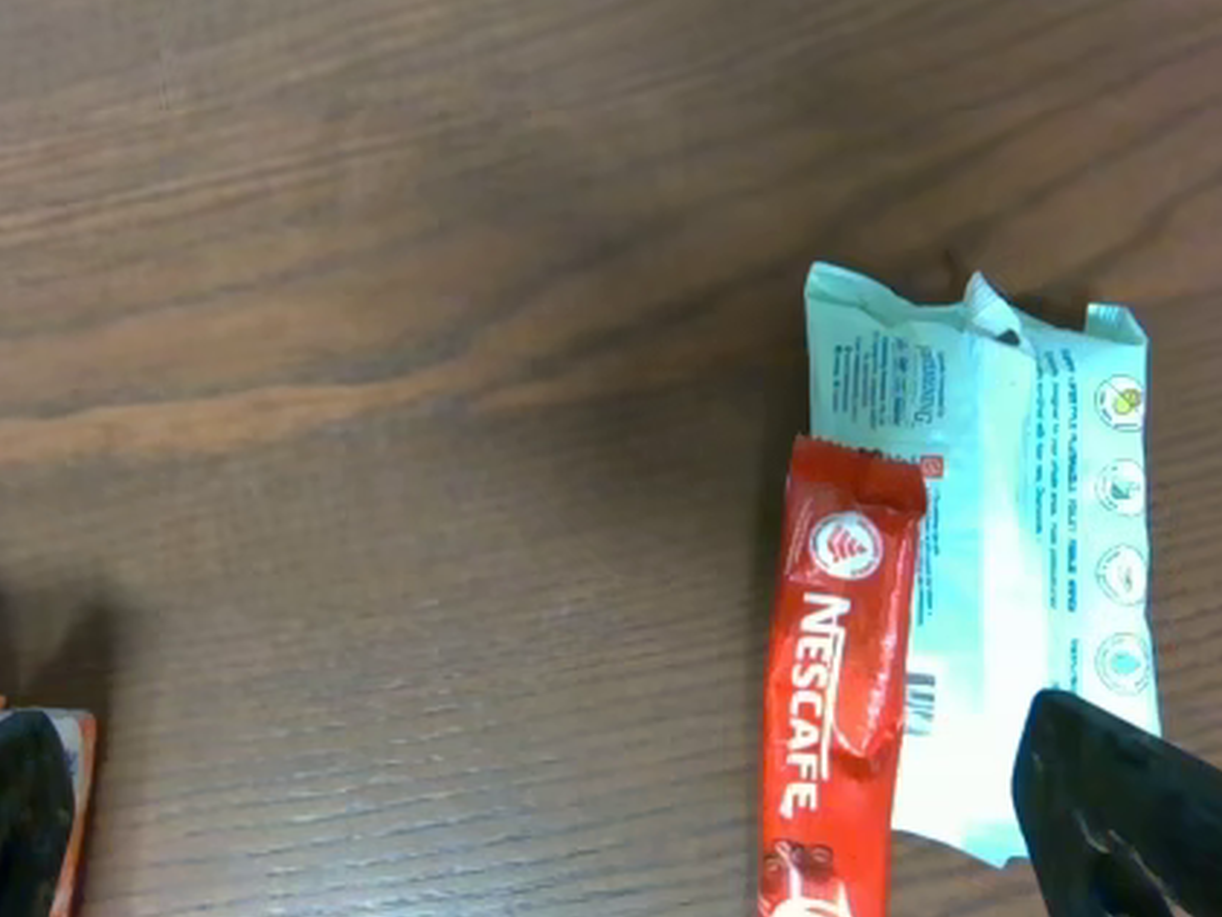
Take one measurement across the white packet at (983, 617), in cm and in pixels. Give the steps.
Actual size ≈ 13.4 cm
Endpoints: (973, 280), (992, 863)
Apparent size = √((992 - 973)² + (863 - 280)²) = 583 px
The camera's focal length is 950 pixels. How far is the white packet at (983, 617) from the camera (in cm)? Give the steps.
Distance from the camera = focal length · actual size / apparent size = 950 · 13.4 / 583 = 21.8 cm
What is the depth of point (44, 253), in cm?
28.1
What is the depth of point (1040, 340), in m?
0.217
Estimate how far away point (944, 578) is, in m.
0.208
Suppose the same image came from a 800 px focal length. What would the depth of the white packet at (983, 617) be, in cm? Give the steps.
Distance from the camera = focal length · actual size / apparent size = 800 · 13.4 / 583 = 18.4 cm
